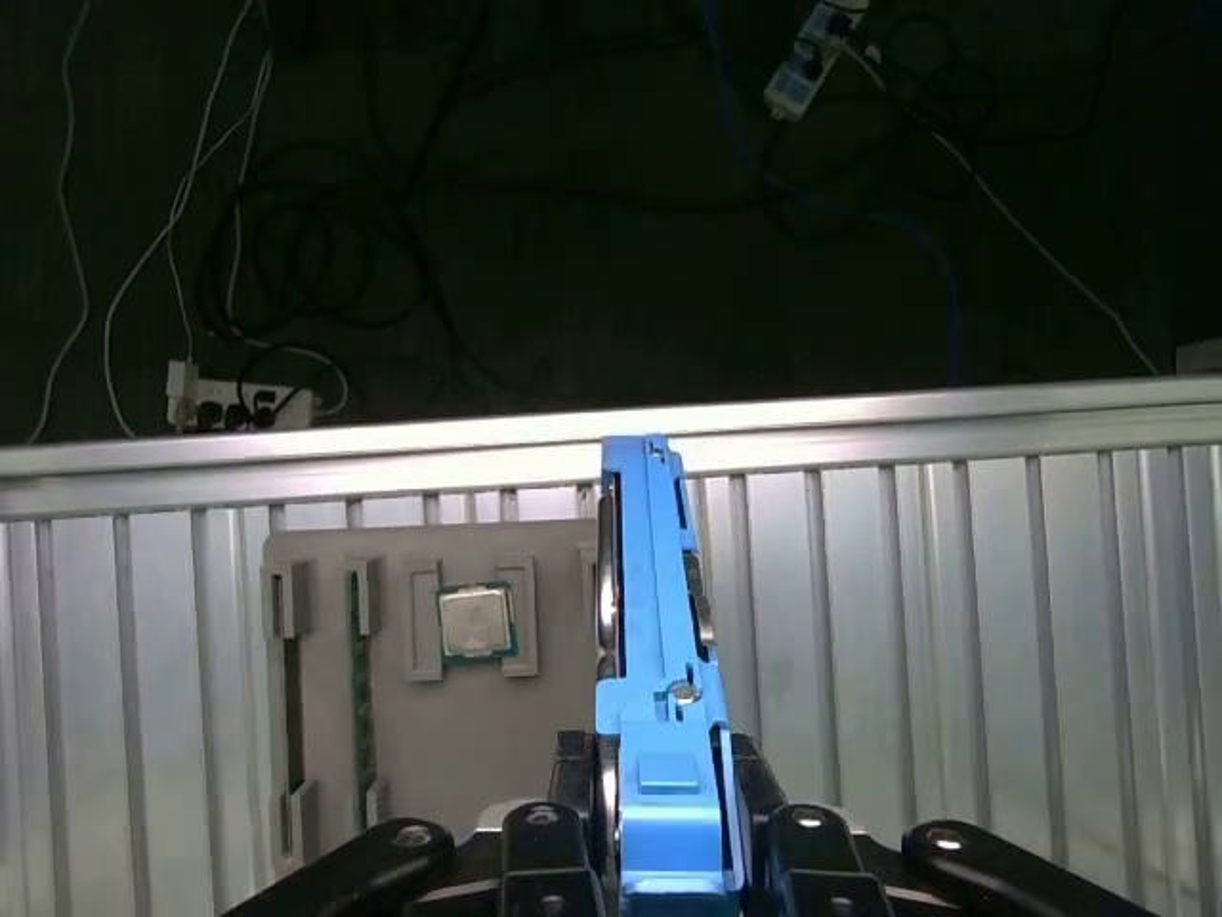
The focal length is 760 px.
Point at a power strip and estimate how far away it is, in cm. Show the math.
Pixel: (799, 77)
Edges: (794, 42), (833, 66)
Size in pixels = √((833 − 794)² + (66 − 42)²) = 46 px
True size ≈ 7.5 cm
Depth = focal length × true size ÷ size in pixels = 760 × 7.5 ÷ 46 = 123.9 cm
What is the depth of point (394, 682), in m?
0.381
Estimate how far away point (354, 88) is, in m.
1.231
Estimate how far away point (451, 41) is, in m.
1.227
